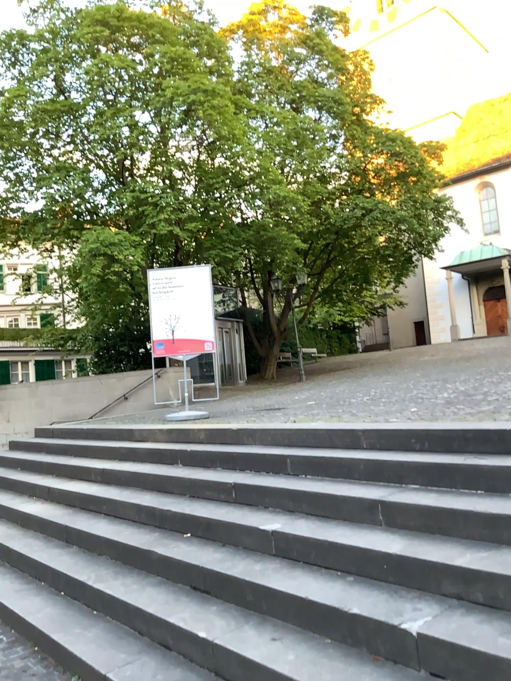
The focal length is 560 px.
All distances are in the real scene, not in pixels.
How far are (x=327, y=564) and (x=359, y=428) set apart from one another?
3.90 ft

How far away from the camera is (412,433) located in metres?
3.59

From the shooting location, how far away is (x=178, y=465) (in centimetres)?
482

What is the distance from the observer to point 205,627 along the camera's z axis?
269 cm

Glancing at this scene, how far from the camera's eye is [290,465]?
13.2 ft

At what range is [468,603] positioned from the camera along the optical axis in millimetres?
2289

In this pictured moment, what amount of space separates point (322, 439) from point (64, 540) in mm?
2166

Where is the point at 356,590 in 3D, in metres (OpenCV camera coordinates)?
(0.46, 1.16, 2.55)

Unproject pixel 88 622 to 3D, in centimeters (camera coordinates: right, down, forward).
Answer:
(-97, 169, 329)

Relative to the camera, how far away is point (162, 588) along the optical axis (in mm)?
3303

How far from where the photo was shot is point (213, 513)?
3.75 metres

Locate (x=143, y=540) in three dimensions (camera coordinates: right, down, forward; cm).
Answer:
(-76, 143, 389)

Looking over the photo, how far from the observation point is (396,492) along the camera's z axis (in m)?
3.15

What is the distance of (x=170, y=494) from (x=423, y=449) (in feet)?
6.55

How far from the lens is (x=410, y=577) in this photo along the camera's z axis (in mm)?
2525

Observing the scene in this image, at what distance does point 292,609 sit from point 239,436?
2.17m
